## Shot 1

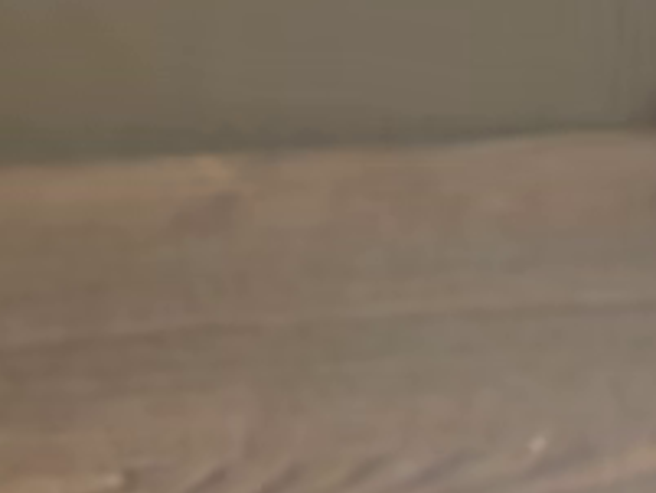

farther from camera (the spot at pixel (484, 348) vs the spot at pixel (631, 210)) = the spot at pixel (631, 210)
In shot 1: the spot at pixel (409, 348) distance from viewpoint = 47.4 cm
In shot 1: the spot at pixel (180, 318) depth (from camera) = 50.3 cm
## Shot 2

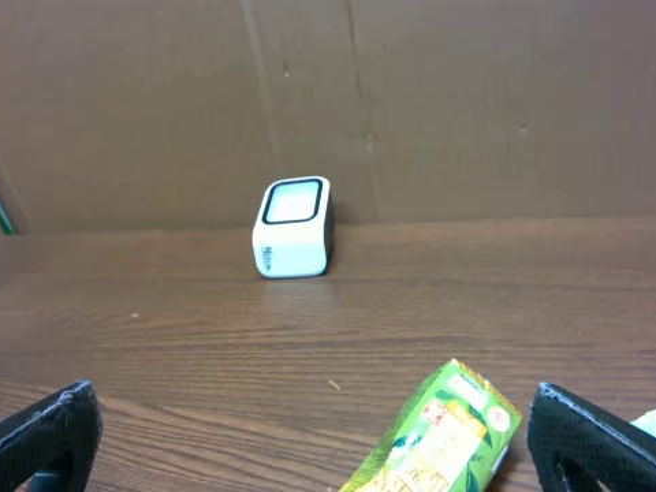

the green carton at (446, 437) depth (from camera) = 25.3 cm
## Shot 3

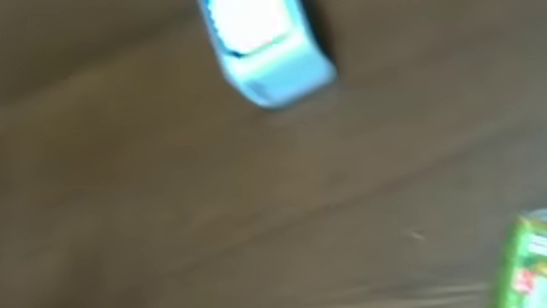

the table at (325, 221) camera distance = 57.7 cm
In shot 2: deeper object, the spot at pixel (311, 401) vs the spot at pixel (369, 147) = the spot at pixel (369, 147)
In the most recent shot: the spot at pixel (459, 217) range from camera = 50.6 cm
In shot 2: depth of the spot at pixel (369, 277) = 51.4 cm
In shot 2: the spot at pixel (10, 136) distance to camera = 83.0 cm
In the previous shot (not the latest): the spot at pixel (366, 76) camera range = 57.4 cm
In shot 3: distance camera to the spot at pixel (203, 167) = 68.6 cm
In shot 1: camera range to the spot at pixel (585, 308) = 48.9 cm
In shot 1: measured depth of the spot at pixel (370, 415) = 44.1 cm
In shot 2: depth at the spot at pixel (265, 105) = 63.6 cm
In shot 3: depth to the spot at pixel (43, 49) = 88.2 cm
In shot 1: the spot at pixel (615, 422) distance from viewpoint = 42.8 cm
